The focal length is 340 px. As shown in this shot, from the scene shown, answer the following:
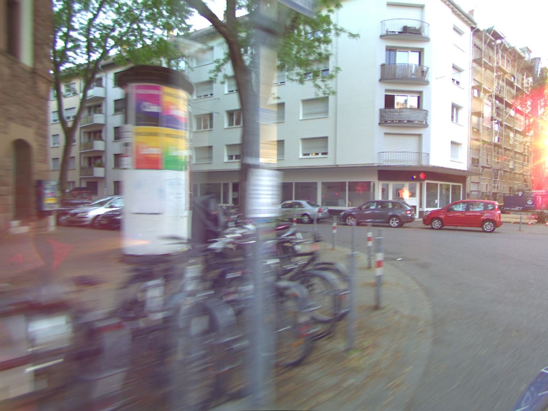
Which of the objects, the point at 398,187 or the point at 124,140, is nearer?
the point at 124,140

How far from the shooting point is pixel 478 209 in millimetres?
16317

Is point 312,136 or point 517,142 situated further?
point 517,142

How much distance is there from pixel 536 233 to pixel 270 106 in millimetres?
17247

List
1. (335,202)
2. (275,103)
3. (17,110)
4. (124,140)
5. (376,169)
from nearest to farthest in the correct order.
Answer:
(275,103) < (124,140) < (17,110) < (376,169) < (335,202)

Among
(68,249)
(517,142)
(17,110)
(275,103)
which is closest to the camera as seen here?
(275,103)

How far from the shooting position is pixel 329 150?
23.7 meters

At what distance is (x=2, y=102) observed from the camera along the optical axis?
33.4 feet

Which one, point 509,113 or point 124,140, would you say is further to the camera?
point 509,113

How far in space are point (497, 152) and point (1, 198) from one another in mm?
34337

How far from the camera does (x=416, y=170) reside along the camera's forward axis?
73.7 feet

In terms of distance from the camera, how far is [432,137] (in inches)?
880

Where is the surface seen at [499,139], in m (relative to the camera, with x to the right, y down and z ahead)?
(19.07, -5.36, 28.38)

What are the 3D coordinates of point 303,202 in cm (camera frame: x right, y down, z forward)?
(185, -18, 2094)

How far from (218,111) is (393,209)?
18186 millimetres

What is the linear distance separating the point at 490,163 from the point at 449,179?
820 centimetres

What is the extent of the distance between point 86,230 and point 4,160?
421cm

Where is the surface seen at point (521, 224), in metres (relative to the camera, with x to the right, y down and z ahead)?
(14.69, 1.07, 19.94)

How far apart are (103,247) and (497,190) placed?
30472mm

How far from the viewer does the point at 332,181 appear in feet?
86.6

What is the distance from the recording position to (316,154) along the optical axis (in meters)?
24.6

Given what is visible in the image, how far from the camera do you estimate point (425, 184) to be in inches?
919

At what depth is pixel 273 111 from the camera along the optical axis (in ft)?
7.57
